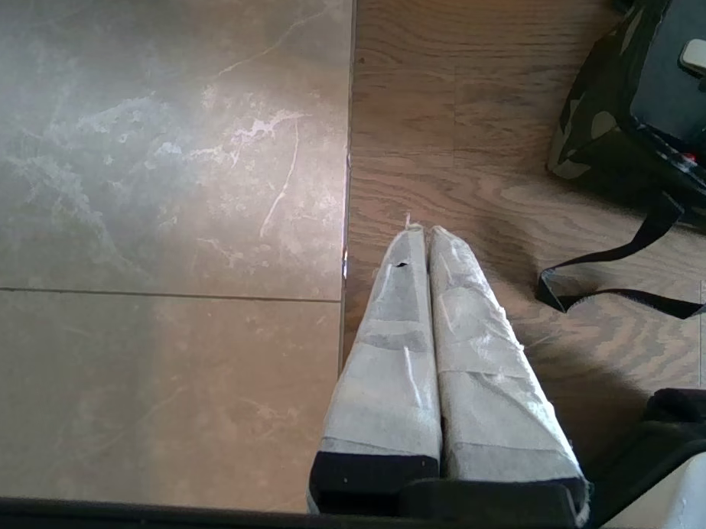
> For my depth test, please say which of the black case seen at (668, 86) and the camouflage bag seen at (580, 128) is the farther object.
the camouflage bag
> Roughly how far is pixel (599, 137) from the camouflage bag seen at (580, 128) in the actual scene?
5.4 cm
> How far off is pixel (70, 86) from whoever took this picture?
64.4 cm
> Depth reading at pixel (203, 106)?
63.3 cm
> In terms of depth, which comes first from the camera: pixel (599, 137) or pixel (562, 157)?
pixel (599, 137)
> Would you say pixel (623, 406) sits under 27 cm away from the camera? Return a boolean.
false
